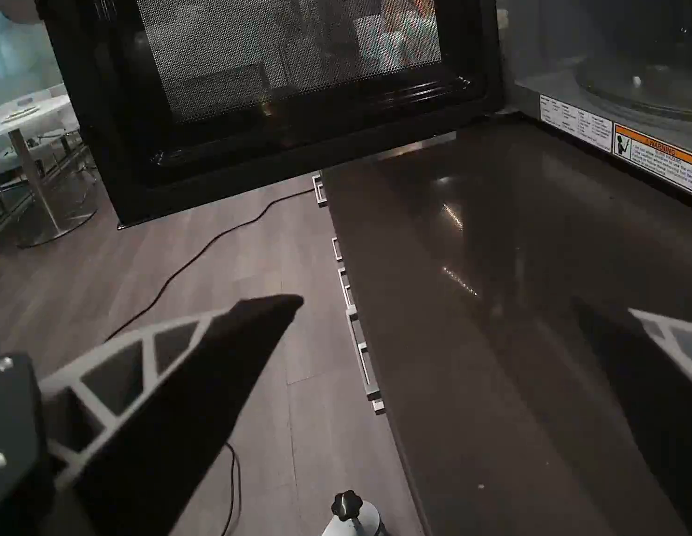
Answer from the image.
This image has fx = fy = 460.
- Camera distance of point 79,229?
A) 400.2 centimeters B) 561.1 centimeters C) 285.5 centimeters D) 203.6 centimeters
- C
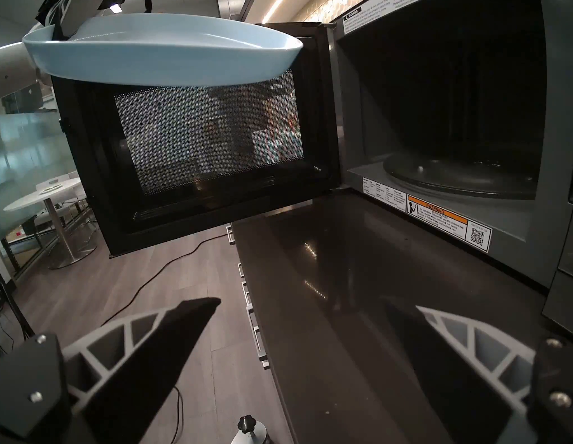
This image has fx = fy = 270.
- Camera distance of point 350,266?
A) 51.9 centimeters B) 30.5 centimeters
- B
